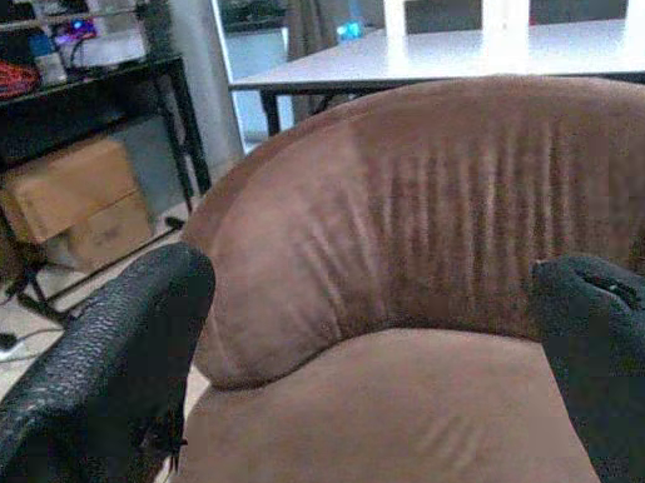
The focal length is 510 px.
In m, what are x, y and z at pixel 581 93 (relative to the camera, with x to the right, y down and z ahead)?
(0.366, -0.210, 0.703)

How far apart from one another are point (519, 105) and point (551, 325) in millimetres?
726

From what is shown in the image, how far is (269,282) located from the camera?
0.729 meters

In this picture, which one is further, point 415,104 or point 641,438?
point 415,104

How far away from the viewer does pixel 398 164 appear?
775 millimetres

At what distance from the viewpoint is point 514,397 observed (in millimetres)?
649

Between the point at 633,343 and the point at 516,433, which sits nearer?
the point at 633,343

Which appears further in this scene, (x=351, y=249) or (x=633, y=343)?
(x=351, y=249)

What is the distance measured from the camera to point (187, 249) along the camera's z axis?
95mm

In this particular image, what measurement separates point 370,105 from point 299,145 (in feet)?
0.444

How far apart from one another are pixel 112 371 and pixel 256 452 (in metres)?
0.619

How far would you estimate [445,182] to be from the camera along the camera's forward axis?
2.481ft

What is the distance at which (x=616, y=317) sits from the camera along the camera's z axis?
7.0cm

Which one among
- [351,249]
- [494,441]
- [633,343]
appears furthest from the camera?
[351,249]

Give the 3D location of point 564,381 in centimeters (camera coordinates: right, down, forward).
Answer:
(4.3, 2.5, 9.0)

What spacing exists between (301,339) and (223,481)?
232mm

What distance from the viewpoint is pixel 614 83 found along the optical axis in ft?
2.325

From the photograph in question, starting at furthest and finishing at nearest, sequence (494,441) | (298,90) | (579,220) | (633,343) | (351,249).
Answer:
(298,90)
(351,249)
(579,220)
(494,441)
(633,343)

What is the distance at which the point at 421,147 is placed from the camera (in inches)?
30.28

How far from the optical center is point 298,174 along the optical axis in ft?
2.518

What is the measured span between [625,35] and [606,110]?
1.571 feet

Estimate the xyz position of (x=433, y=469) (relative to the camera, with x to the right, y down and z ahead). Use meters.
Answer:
(0.123, 0.253, 0.560)

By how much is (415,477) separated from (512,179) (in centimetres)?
42.2
